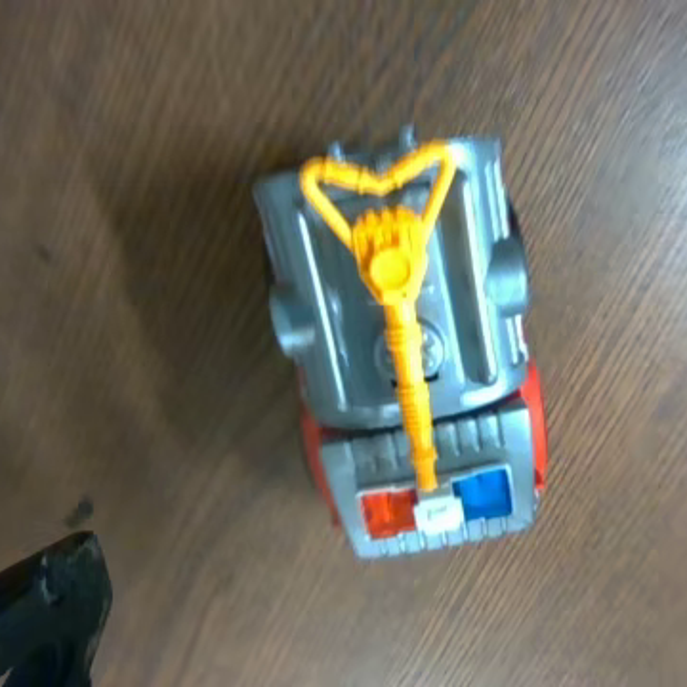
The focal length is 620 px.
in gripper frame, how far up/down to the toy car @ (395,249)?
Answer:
4.3 centimeters up.
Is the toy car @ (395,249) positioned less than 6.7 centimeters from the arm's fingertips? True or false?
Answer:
True.
